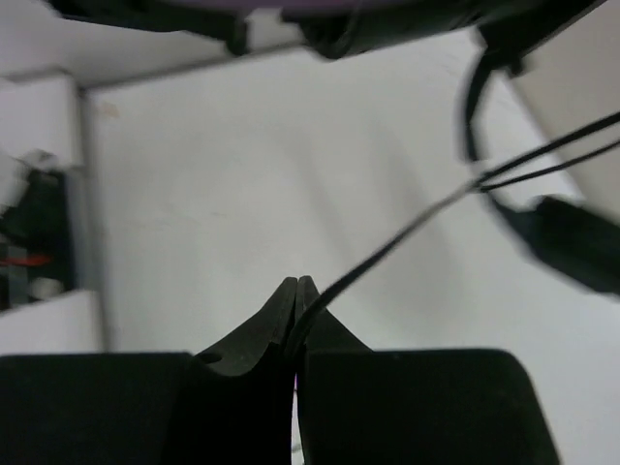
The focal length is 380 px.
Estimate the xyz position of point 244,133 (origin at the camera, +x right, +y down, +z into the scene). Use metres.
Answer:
(-0.107, -0.163, 0.611)

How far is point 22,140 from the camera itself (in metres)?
0.593

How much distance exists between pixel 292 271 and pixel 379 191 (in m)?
0.180

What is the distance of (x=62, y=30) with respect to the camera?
60.3 cm

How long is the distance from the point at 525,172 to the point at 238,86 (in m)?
0.486

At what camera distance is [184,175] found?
579 mm

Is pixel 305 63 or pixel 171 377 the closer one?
pixel 171 377

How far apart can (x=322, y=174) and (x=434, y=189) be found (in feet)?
0.562

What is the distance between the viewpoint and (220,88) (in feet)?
2.121

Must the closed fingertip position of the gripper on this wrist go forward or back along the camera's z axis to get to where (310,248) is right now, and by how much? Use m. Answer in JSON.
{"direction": "forward", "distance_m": 0.388}

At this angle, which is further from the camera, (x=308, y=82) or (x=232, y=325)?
(x=308, y=82)

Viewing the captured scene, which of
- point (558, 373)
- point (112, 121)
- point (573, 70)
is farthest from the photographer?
point (112, 121)

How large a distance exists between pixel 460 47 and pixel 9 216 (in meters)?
0.783

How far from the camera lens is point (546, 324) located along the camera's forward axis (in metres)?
0.501

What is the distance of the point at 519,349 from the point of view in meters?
0.488

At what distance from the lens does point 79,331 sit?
19.00 inches

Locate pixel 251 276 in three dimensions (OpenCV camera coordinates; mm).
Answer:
(-82, 56, 519)

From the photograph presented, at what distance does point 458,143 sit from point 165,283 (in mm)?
491

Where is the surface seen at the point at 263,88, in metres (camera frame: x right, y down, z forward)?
(-0.083, -0.249, 0.648)

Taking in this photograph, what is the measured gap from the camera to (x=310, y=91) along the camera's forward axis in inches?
25.51

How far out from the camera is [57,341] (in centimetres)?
47.7

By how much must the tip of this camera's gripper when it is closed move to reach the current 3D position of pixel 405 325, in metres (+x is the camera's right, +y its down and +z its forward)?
(0.127, 0.099, 0.348)

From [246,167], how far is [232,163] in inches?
0.94

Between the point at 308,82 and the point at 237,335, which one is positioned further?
the point at 308,82

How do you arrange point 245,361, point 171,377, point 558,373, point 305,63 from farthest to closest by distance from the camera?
point 305,63 → point 558,373 → point 245,361 → point 171,377

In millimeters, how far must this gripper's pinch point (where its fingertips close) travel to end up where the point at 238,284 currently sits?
380

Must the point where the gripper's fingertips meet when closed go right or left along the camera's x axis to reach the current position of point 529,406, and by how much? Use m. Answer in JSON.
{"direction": "right", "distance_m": 0.023}
